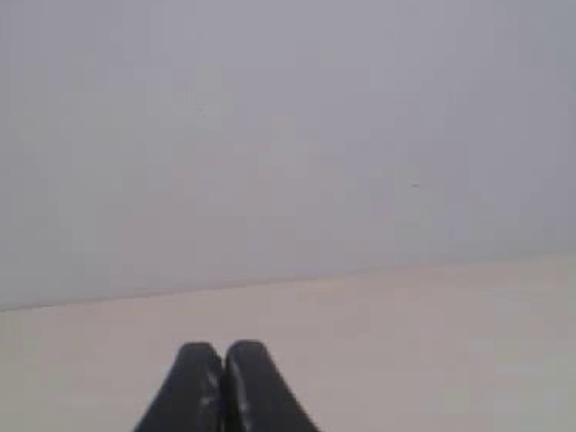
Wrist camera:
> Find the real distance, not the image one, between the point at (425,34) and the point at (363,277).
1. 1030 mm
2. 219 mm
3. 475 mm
2.
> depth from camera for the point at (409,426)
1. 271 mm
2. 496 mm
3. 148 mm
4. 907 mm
2.
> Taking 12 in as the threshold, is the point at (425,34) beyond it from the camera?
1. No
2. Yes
2.
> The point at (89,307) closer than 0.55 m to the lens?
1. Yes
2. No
2.
